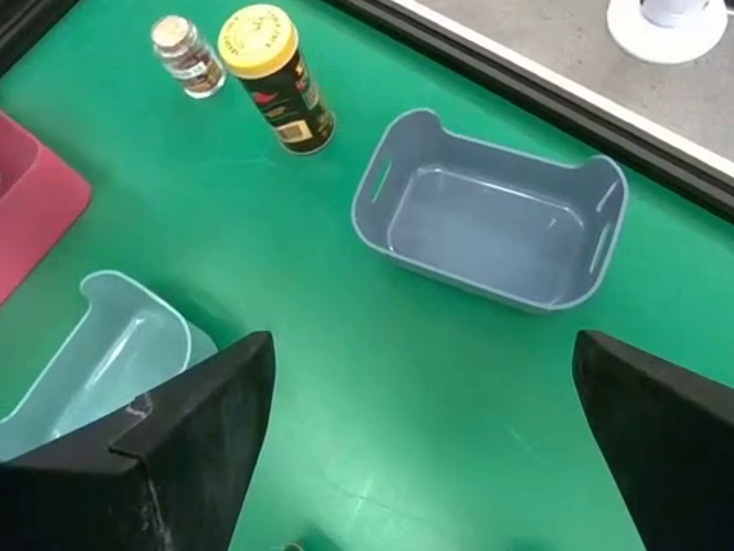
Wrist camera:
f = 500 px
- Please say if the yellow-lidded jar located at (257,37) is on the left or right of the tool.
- It's left for the yellow-lidded jar located at (257,37).
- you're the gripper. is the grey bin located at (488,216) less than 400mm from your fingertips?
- yes
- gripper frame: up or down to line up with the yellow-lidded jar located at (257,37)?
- You'd move up.
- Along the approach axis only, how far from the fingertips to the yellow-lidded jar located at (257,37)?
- 0.244m or so.
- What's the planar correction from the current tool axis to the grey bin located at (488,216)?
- It's 0.060m to the right and 0.032m down.
